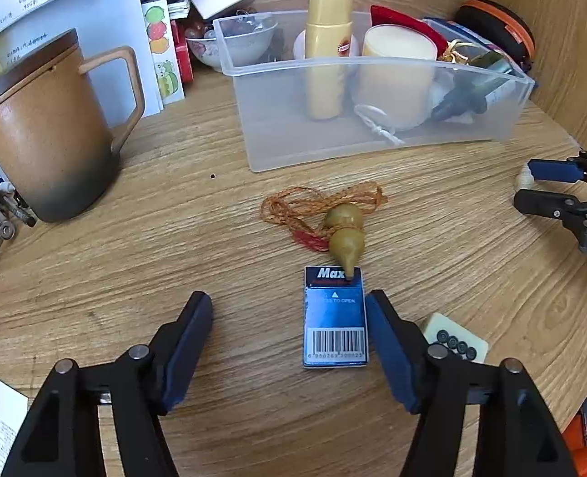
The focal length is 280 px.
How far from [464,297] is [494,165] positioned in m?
0.141

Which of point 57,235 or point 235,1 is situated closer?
point 57,235

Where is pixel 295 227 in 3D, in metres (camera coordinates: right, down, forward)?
(0.001, -0.006, 0.149)

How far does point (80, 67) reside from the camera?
0.343 ft

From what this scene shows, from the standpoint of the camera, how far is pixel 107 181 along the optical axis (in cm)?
16.2

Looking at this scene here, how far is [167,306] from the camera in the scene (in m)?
0.123

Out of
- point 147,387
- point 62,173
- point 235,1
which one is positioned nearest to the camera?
point 147,387

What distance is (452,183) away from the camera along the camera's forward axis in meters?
0.175

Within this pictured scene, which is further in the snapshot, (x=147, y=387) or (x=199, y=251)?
(x=199, y=251)

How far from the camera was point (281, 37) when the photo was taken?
0.752 feet

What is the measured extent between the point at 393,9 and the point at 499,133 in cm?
29.2

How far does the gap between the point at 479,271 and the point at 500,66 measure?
17.9cm

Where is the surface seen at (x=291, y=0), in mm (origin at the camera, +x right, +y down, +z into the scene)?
(-1, -319, 274)

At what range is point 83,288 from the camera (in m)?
0.124

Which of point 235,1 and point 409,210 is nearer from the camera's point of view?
point 409,210

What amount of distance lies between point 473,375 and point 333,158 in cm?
15.6

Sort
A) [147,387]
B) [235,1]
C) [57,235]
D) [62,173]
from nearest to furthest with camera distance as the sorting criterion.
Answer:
[147,387], [62,173], [57,235], [235,1]

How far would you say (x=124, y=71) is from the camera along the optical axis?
7.22 inches

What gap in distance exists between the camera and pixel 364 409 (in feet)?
0.323

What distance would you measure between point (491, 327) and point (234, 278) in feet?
0.451

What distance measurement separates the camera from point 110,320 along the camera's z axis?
0.116 metres

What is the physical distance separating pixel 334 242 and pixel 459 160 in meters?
0.144

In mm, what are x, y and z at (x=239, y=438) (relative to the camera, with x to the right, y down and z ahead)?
(-21, 82, 91)
